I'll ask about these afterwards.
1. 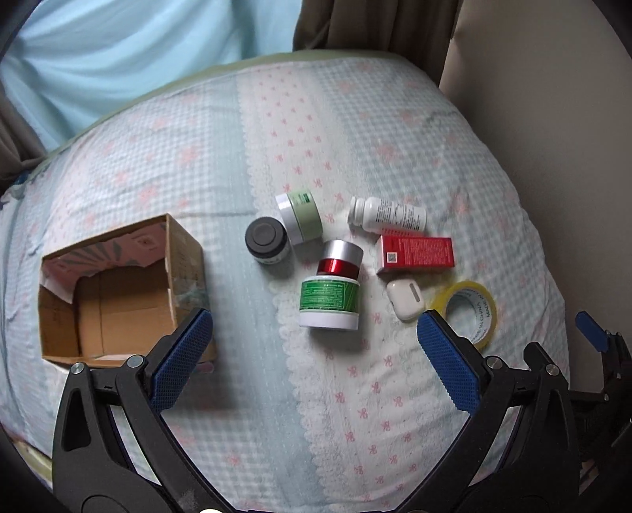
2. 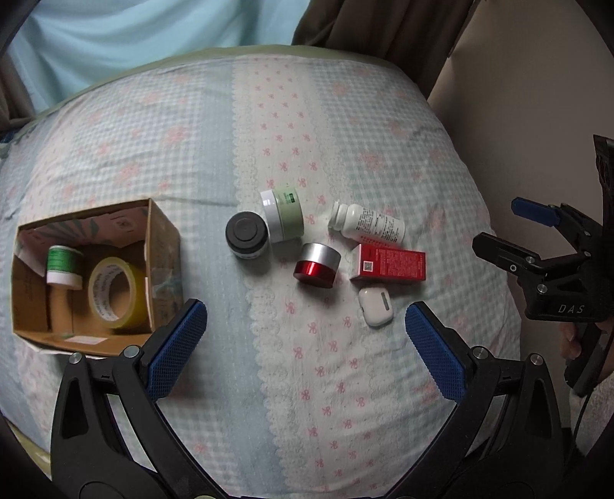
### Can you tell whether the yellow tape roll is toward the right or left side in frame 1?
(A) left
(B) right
B

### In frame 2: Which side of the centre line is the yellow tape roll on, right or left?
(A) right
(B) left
B

